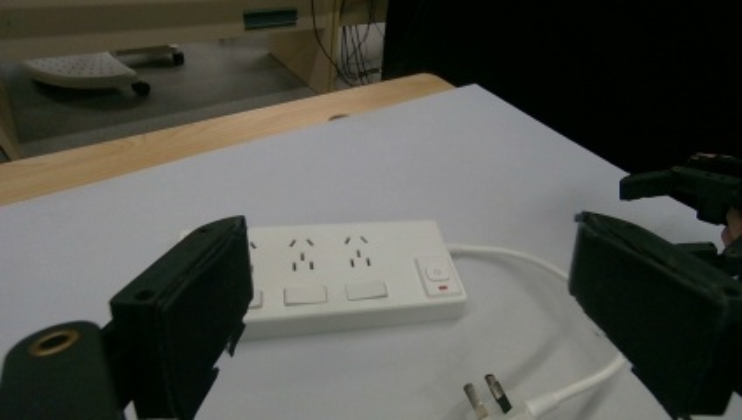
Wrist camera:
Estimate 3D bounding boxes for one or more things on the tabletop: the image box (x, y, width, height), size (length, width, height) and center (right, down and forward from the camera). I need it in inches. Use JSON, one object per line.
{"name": "white power strip", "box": [243, 220, 224, 120], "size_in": [6.1, 3.4, 1.0], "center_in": [-0.6, 2.0, 11.8]}

